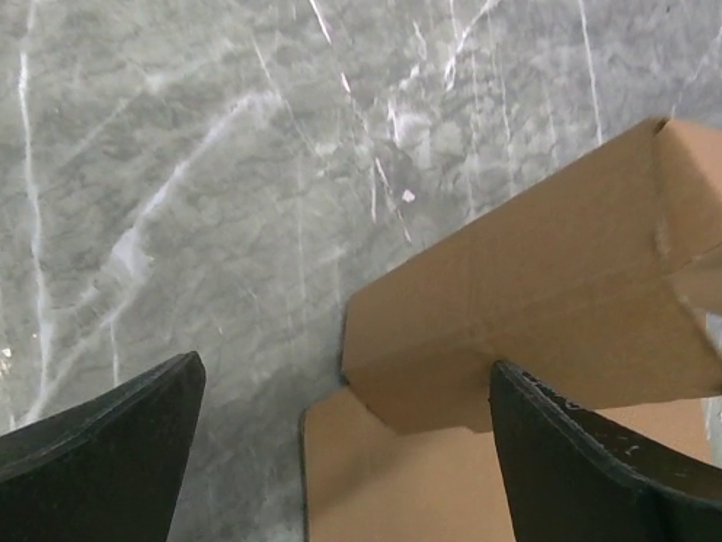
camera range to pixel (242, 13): 9.4 inches
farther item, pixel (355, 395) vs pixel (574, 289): Pixel (355, 395)
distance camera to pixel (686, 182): 4.3 inches
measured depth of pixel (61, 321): 7.0 inches
